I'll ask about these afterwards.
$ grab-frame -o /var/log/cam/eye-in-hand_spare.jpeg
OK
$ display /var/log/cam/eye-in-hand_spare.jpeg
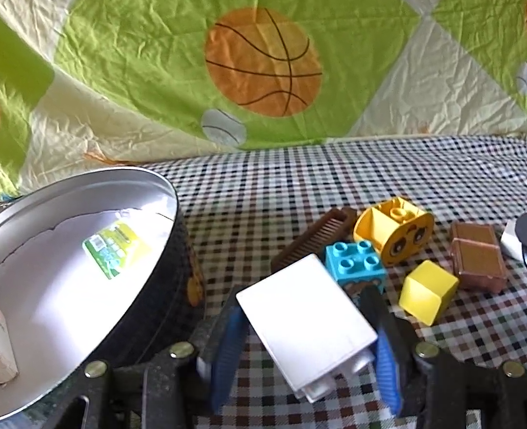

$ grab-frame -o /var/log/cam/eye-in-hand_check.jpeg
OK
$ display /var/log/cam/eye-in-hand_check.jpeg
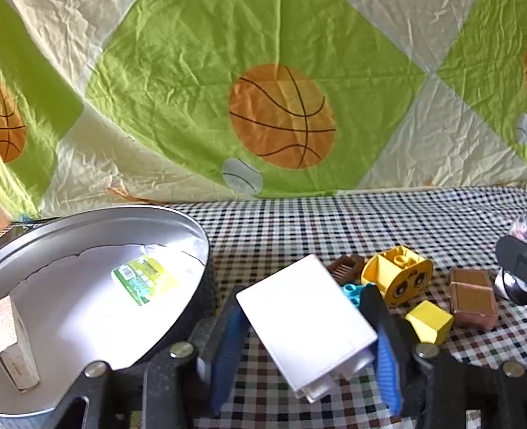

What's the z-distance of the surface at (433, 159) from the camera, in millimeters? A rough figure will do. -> Roughly 452 millimetres
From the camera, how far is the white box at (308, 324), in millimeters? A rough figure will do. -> Roughly 88 millimetres
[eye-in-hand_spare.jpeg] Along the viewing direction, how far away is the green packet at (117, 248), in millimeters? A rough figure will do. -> Roughly 217 millimetres
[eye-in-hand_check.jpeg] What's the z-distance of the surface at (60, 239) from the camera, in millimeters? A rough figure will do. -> Roughly 300 millimetres
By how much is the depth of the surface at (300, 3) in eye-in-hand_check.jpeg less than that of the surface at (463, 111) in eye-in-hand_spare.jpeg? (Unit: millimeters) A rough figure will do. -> 64 millimetres
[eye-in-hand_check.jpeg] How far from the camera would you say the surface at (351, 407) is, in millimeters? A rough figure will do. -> Roughly 152 millimetres
